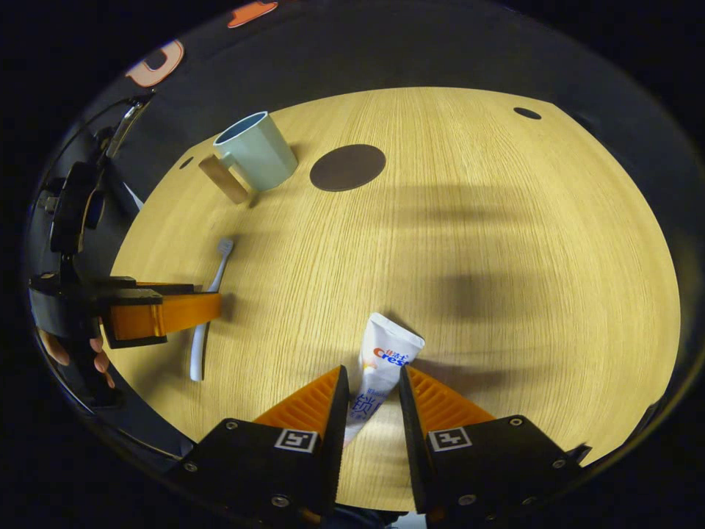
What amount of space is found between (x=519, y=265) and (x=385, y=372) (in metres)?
0.140

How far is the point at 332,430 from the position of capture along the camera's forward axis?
0.076 metres

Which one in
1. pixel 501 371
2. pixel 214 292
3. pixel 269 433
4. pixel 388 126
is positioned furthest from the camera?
pixel 388 126

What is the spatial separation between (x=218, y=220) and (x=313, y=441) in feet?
1.015

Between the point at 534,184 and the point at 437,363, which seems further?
the point at 534,184

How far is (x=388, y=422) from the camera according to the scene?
0.428 ft

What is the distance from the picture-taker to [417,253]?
183 millimetres

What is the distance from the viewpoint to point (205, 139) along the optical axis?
53.6cm

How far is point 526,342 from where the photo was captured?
5.02 inches

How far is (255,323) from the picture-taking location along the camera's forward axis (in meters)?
0.193

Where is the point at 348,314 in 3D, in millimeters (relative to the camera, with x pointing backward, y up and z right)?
(-175, -44, -3)

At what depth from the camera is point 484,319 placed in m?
0.145

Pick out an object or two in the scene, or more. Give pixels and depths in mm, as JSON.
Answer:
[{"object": "toothpaste", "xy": [382, 367], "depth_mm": 135}]

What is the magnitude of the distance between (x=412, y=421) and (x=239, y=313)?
184 millimetres

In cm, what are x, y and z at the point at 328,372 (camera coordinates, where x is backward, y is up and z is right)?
(-13.2, -7.7, -1.6)

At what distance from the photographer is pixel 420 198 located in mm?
206

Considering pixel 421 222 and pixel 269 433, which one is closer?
pixel 269 433

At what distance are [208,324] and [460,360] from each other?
0.240m
